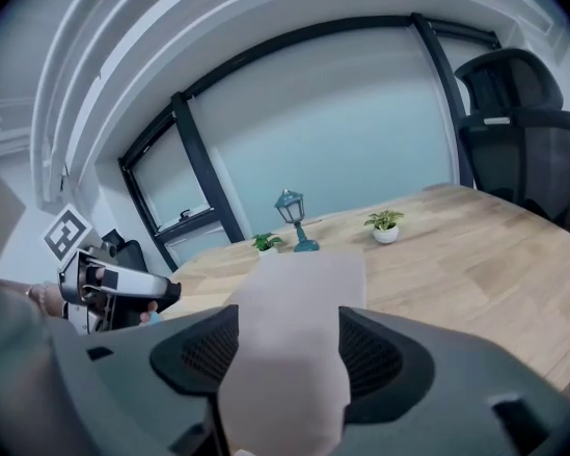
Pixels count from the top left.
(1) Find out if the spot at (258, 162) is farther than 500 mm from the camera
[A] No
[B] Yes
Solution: B
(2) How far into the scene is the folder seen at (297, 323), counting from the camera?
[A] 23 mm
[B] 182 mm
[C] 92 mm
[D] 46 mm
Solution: B
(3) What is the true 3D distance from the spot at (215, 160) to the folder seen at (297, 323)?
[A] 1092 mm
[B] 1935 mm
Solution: A
